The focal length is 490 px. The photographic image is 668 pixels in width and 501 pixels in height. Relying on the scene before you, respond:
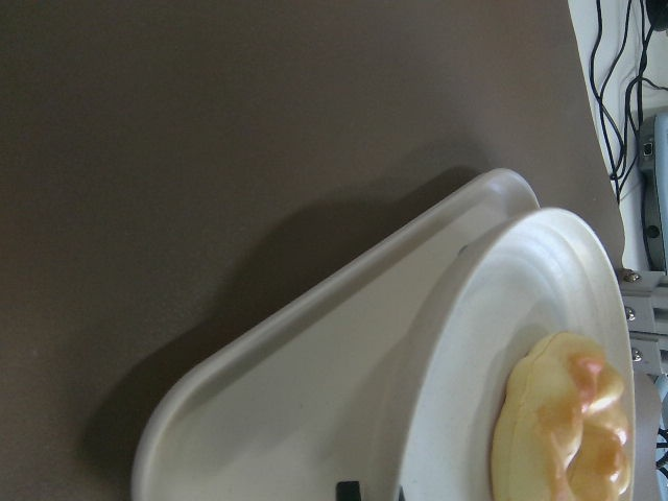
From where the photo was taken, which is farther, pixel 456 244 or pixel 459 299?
pixel 456 244

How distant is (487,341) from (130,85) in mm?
158

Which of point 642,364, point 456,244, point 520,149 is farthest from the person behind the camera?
point 642,364

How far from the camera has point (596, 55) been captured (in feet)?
1.748

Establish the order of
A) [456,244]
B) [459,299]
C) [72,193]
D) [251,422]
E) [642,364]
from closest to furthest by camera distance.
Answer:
[72,193] → [251,422] → [459,299] → [456,244] → [642,364]

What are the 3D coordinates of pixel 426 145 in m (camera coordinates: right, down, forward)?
(0.041, -0.049, 0.219)

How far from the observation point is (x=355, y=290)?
0.619 ft

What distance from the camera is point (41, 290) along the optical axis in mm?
121

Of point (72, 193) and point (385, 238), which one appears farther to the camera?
point (385, 238)

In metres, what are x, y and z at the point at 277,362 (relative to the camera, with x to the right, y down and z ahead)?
(-0.020, 0.037, 0.165)

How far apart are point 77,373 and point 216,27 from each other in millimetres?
110

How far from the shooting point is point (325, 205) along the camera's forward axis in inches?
7.11

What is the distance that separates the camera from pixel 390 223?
0.203 metres

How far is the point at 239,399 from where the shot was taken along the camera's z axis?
0.511 feet

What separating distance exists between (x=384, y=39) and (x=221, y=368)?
14.7 cm

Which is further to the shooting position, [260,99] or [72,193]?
[260,99]

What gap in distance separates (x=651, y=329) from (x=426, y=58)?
24.9 cm

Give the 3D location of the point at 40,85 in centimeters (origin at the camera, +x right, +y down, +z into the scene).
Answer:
(-7.4, -4.3, 12.2)

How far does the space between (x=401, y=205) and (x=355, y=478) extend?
0.365 ft

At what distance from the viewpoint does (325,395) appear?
179mm

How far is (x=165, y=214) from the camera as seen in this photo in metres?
0.142

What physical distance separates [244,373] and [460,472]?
3.66 inches

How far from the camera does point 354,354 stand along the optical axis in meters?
0.188
